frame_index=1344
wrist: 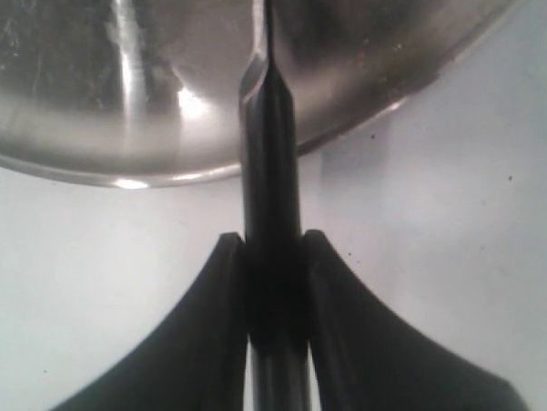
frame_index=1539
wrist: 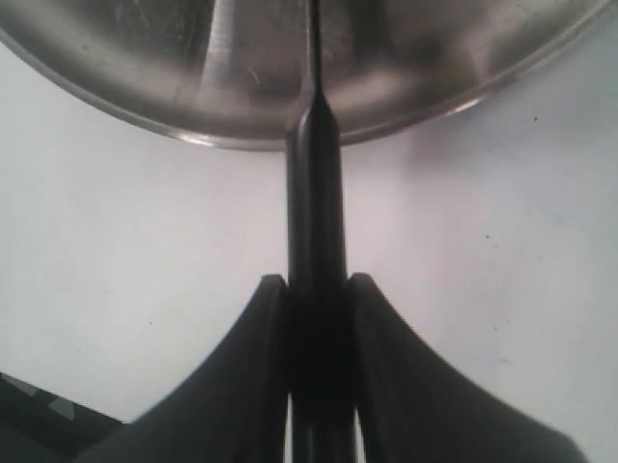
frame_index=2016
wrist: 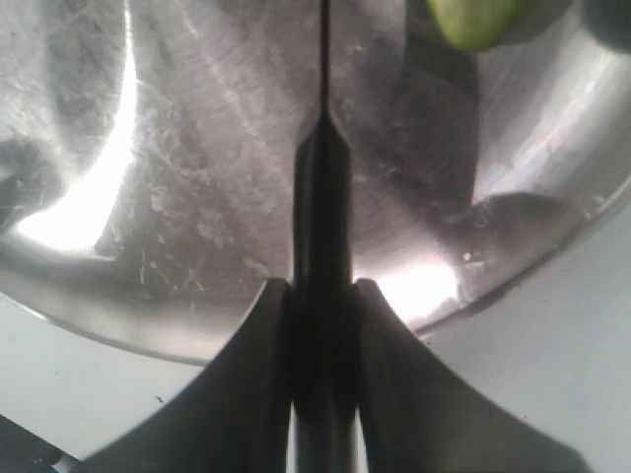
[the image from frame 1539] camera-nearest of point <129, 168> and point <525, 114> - Point <525, 114>.
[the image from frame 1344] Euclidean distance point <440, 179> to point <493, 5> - 5 cm.
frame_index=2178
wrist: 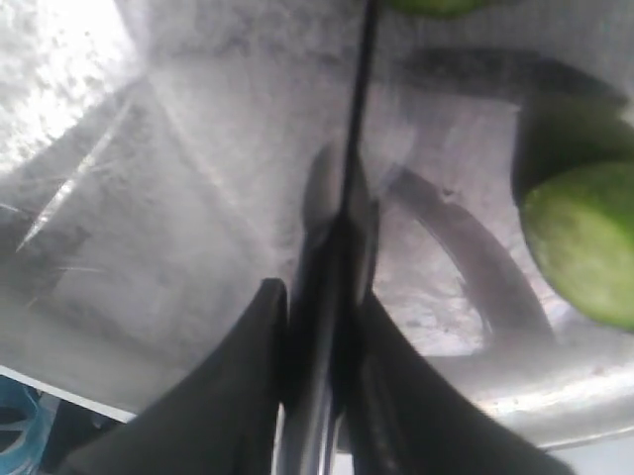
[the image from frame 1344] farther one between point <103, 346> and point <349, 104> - Point <103, 346>.
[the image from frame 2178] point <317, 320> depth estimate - 10 cm.
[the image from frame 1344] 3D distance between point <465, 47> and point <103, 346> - 17 cm.
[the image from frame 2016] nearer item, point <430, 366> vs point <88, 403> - Point <430, 366>.
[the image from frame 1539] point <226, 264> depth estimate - 19 cm.
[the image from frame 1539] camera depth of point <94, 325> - 21 cm.
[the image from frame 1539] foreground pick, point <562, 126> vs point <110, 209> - Point <562, 126>.
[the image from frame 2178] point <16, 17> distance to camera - 9 cm.
